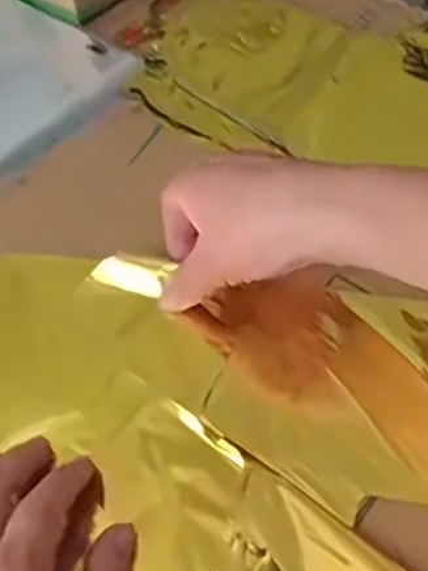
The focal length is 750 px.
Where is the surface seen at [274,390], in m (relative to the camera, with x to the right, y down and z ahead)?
(0.031, 0.054, 0.384)

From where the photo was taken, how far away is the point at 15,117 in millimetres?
596

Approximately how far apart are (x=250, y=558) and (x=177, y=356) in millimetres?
108

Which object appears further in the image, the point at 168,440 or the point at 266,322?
the point at 266,322

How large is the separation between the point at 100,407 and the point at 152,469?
4.4cm

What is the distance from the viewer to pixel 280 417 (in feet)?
1.231

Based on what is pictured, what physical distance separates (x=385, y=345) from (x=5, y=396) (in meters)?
0.201

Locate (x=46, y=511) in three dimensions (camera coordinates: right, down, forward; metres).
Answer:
(-0.070, 0.095, 0.317)

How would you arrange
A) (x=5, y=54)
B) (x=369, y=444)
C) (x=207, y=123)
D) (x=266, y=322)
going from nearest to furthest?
1. (x=369, y=444)
2. (x=266, y=322)
3. (x=207, y=123)
4. (x=5, y=54)

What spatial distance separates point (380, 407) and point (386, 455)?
24 mm

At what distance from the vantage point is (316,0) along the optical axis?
1.902 feet

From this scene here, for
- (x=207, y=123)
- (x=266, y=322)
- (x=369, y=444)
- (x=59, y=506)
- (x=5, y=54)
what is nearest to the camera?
(x=59, y=506)

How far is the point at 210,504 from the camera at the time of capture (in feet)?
1.147

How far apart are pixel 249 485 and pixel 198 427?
3.8 centimetres

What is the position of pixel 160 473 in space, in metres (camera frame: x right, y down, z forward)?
(-0.026, 0.090, 0.361)

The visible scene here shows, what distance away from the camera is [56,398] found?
15.35 inches

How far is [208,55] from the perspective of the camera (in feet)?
1.780

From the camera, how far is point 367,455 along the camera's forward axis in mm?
363

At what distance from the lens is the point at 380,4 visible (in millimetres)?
557

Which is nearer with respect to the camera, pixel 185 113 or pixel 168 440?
pixel 168 440

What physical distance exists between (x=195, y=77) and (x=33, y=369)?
252 millimetres

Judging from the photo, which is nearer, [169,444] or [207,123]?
[169,444]

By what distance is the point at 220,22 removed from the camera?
0.554 meters
